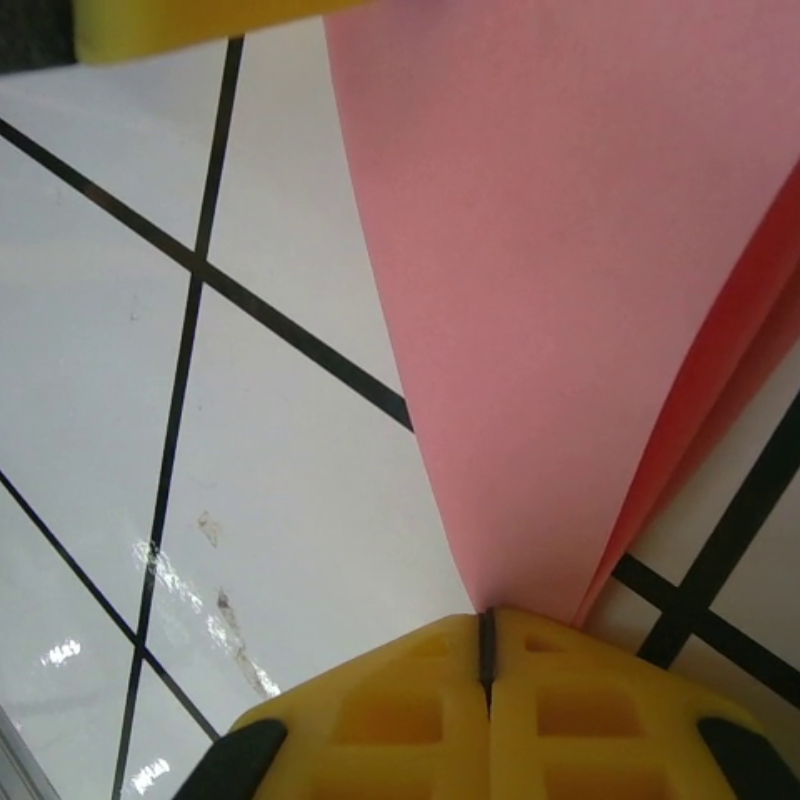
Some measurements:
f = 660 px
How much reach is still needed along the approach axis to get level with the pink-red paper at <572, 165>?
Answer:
roughly 9 mm
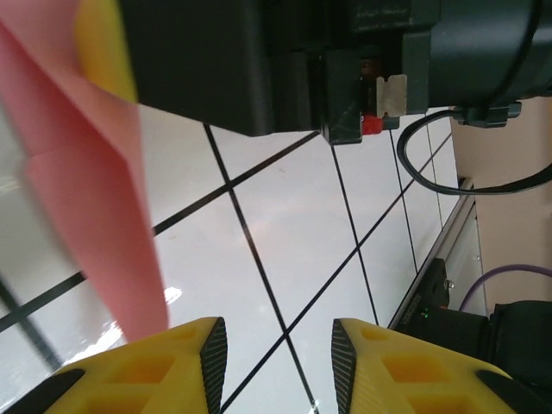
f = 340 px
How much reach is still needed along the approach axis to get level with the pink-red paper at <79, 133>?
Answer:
roughly 53 mm
